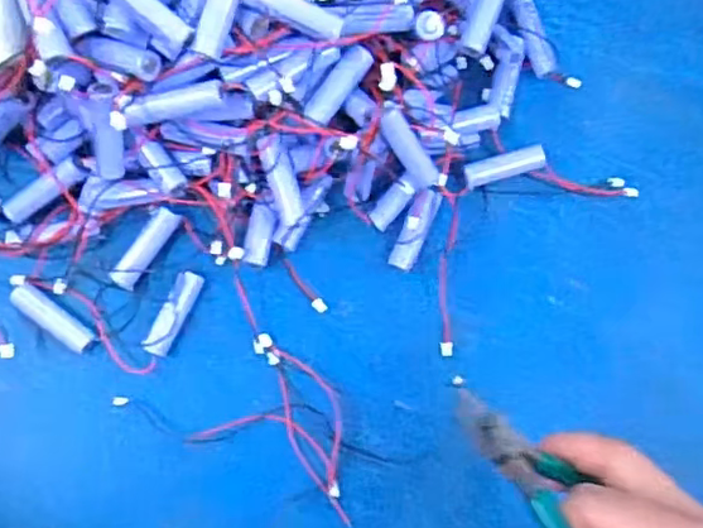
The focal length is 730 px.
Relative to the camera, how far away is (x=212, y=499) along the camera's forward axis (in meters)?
0.41

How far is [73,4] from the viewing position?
13.39 inches

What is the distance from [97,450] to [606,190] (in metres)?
0.33

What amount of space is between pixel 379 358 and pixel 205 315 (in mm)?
103

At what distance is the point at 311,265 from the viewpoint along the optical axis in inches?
16.74

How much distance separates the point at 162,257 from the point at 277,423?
11.5 centimetres

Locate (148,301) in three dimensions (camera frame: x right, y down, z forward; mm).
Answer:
(-114, 21, 417)

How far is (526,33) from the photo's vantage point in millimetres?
435

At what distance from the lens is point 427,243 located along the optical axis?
42.3 centimetres

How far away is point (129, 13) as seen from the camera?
1.130 ft

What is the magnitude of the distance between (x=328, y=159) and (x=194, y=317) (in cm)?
11.8

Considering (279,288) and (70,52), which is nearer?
(70,52)

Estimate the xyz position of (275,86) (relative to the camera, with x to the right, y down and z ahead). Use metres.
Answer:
(-0.038, -0.088, 0.365)

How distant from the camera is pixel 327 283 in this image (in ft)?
1.39

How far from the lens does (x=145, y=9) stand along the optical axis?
1.096 ft

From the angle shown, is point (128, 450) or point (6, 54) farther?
point (128, 450)

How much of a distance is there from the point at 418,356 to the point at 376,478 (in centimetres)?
7.3

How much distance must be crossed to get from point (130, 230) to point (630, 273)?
0.30m

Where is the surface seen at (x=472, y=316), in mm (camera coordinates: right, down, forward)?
(71, 31, 424)

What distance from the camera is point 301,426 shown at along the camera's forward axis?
0.41 m

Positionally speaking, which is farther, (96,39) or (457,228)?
(457,228)
